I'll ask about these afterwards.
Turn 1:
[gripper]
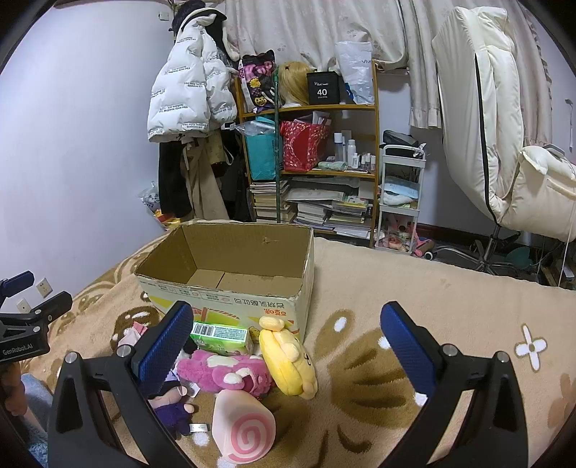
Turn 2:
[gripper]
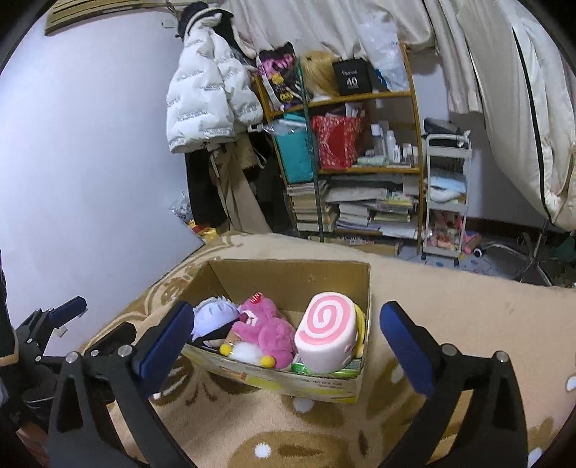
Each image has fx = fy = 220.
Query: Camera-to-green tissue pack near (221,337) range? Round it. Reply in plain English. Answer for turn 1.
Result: Judging by eye, the green tissue pack near (221,337) is 24 cm from the camera.
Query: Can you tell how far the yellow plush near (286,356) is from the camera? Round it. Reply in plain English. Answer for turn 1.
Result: In camera coordinates, the yellow plush near (286,356) has a depth of 20 cm.
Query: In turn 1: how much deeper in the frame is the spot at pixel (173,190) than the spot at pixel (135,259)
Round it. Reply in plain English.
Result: The front-to-back separation from the spot at pixel (135,259) back to the spot at pixel (173,190) is 56 cm.
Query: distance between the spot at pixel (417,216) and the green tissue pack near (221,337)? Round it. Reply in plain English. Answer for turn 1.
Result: From the spot at pixel (417,216) to the green tissue pack near (221,337) it is 95 cm.
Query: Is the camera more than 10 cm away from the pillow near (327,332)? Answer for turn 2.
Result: yes
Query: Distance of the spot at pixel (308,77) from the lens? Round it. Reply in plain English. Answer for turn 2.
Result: The z-distance from the camera to the spot at pixel (308,77) is 79 cm.
